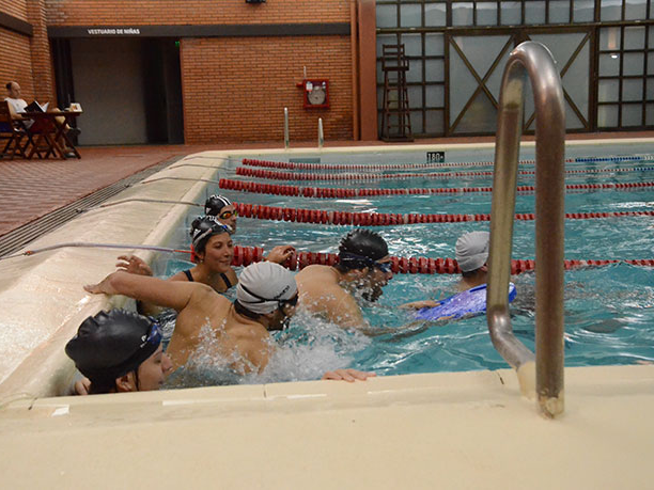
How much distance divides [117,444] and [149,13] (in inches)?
639

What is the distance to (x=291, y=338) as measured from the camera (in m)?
3.22

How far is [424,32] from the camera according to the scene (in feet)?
51.8

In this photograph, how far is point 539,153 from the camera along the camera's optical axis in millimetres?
1222

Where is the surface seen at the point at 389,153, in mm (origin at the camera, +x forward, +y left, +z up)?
(12040, -1120, 1646)

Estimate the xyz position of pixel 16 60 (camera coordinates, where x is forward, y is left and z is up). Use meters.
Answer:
(15.09, 6.94, 4.14)

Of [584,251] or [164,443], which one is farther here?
[584,251]

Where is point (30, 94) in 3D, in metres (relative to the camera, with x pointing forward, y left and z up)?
(15.80, 6.95, 3.53)

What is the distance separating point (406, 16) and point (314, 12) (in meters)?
2.19

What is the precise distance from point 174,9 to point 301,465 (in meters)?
16.4

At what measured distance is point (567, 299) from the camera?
3.84 metres

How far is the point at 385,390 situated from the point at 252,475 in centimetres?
43

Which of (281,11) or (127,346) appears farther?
(281,11)

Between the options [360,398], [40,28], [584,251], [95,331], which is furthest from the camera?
[40,28]

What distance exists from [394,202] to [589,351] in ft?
16.7

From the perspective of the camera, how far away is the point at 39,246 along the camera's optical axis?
12.0ft

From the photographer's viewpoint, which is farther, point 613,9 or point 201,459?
point 613,9

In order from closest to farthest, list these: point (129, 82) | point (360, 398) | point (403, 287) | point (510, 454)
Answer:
1. point (510, 454)
2. point (360, 398)
3. point (403, 287)
4. point (129, 82)

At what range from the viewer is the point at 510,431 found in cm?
133

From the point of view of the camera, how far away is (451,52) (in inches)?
626

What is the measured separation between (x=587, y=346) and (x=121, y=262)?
7.61ft

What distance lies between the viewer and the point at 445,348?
324 centimetres

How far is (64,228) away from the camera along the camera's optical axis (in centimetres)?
422
